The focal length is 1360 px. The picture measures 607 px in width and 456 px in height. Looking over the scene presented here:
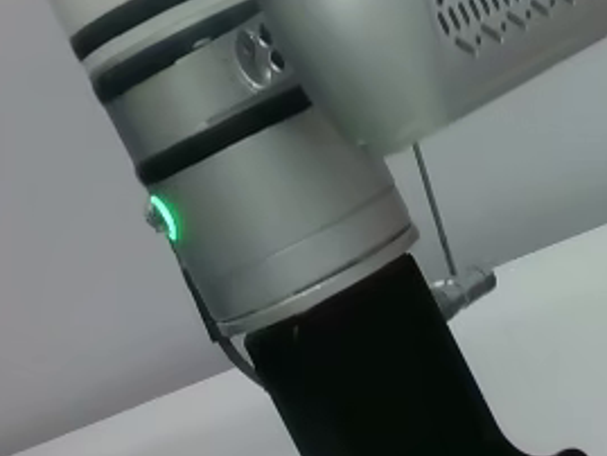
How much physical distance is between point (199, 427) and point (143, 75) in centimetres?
43.1

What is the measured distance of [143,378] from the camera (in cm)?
87.6

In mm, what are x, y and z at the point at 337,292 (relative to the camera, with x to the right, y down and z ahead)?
(9, 17, 368)

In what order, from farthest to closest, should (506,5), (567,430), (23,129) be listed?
(23,129) → (567,430) → (506,5)

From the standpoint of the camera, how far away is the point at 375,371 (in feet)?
1.219

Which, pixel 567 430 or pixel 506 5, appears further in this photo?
pixel 567 430

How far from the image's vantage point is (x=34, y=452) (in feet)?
2.714

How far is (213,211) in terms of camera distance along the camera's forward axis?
0.371 m

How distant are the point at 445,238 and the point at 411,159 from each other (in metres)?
0.059

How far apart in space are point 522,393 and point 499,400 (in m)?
0.012

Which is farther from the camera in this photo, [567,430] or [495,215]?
[495,215]

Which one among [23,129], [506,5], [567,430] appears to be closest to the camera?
[506,5]

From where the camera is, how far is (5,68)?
0.820m

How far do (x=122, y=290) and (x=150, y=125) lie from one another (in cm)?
49.7

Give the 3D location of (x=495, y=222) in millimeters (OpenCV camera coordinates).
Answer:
(126, -3, 891)

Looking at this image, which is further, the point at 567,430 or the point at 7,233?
the point at 7,233

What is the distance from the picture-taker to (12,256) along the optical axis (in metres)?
0.847

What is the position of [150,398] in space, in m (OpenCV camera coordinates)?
(-0.095, 0.106, 0.876)

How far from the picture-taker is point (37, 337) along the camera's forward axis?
861mm

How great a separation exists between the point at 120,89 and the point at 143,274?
0.492 m

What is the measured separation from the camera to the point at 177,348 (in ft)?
2.873

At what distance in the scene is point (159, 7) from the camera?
368 mm

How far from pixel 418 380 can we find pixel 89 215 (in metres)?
0.500
